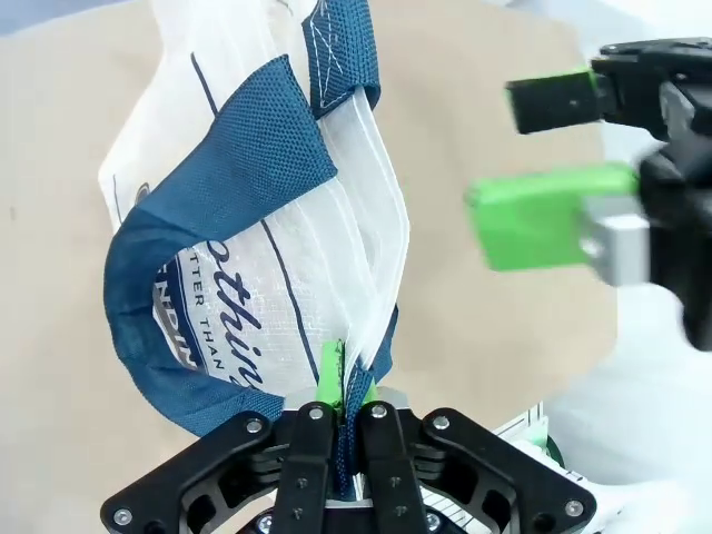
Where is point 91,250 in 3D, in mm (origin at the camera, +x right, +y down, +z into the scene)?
(-236, -19, 307)

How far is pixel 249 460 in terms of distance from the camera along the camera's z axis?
0.096 metres

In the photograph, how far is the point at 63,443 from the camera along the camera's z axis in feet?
0.991

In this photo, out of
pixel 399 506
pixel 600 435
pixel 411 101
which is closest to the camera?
pixel 399 506

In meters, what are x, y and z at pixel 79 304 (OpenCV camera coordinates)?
(-0.251, 0.029, 0.306)

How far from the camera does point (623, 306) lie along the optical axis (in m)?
0.840

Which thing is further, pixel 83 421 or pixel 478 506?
pixel 83 421

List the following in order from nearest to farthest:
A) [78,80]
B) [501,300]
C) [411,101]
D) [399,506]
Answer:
[399,506]
[78,80]
[411,101]
[501,300]

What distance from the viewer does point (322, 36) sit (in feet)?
0.338

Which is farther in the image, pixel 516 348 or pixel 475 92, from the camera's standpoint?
pixel 516 348

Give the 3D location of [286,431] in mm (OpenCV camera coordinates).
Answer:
(-19, 44, 105)

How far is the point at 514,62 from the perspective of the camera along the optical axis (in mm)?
475

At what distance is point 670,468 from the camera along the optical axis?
766 millimetres

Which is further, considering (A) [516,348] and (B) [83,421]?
(A) [516,348]

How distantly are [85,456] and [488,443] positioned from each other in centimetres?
40.4

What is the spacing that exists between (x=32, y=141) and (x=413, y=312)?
43.2cm

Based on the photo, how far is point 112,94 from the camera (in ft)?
0.978

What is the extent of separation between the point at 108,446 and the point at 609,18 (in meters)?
1.202

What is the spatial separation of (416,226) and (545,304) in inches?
9.79

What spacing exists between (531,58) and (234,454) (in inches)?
23.76

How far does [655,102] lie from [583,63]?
0.609 meters

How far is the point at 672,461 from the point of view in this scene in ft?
2.499

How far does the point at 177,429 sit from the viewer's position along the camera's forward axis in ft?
1.153
